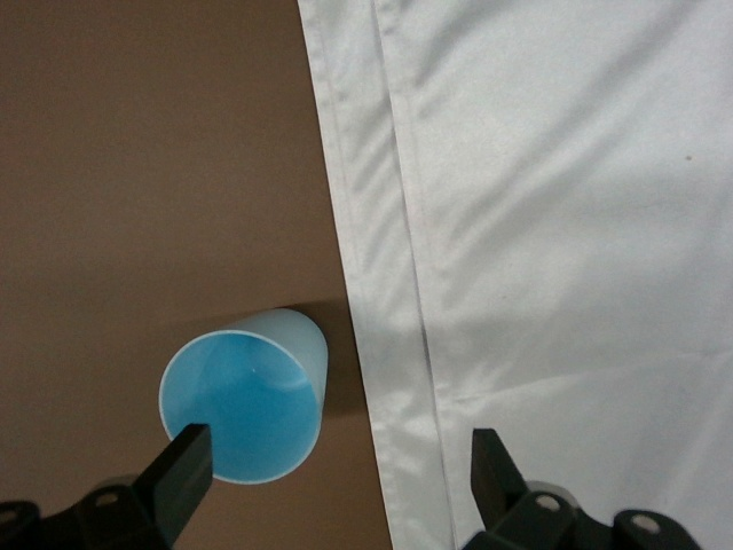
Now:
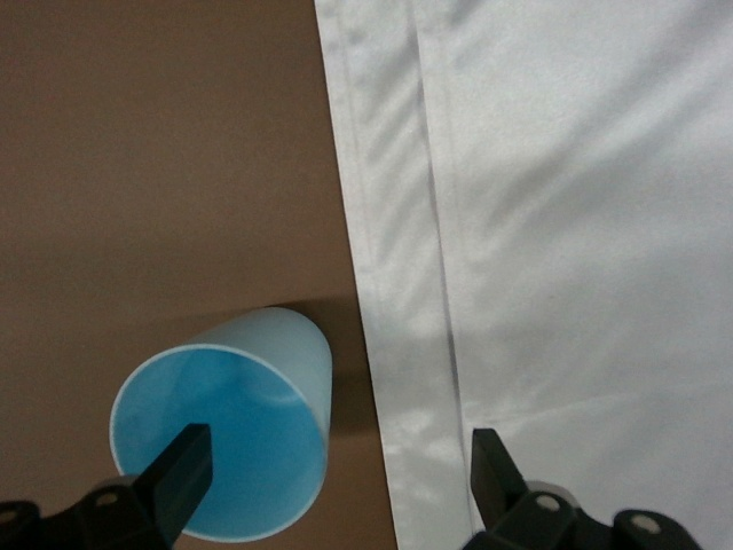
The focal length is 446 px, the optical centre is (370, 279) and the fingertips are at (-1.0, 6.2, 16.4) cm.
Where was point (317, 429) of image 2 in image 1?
[315, 405]
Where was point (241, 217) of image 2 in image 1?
[253, 236]
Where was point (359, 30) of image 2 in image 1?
[344, 90]
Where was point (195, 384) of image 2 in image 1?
[219, 366]
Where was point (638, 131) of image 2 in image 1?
[564, 164]
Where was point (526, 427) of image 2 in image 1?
[488, 405]
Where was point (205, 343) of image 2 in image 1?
[231, 327]
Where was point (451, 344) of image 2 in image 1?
[424, 337]
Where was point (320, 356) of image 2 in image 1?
[317, 345]
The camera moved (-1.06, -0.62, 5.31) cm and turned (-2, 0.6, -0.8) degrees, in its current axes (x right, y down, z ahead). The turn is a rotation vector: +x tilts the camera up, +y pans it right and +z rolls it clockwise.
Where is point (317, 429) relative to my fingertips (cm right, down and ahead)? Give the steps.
In image 1: (315, 405)
Lens distortion: small
Corrected for the turn = (315, 405) rotated by (2, -0.6, 0.8) degrees = (309, 388)
Shift in y = 388 - 429 = -41 px
Pixels from centre = 388 - 279 = 109 px
Depth = (focal length · move down - pixels from centre · move ahead) / shift = (446 · (-0.62) - 109 · 5.31) / (-41) = (-276.52 - 578.79) / (-41) = -855.31 / (-41) = 20.9 cm
Right of the camera = (x - centre x) · depth / focal length = (317 - 370) · 20.9 / 446 = -2.5 cm
Down from the camera = (y - centre y) · depth / focal length = (429 - 279) · 20.9 / 446 = 7.0 cm
Offset = (right, down, depth) - fingertips = (-2.5, 7.0, 20.9) - (-1.0, 6.2, 16.4) = (-1.5, 0.8, 4.5) cm
If I closed now, would that point be between the fingertips? no
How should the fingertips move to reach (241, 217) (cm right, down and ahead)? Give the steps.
In image 1: (253, 236)
Lens distortion: small
Corrected for the turn = (253, 236) rotated by (2, -0.6, 0.8) degrees = (248, 218)
Shift in x = 248 - 241 = 7 px, too small to triangulate
Depth by eye ≈ 21.8 cm
Right of the camera = (x - centre x) · depth / focal length = (241 - 370) · 21.8 / 446 = -6.3 cm
Down from the camera = (y - centre y) · depth / focal length = (217 - 279) · 21.8 / 446 = -3.0 cm
Offset = (right, down, depth) - fingertips = (-6.3, -3.0, 21.8) - (-1.0, 6.2, 16.4) = (-5.3, -9.2, 5.4) cm
If I closed now, would that point be between the fingertips? no
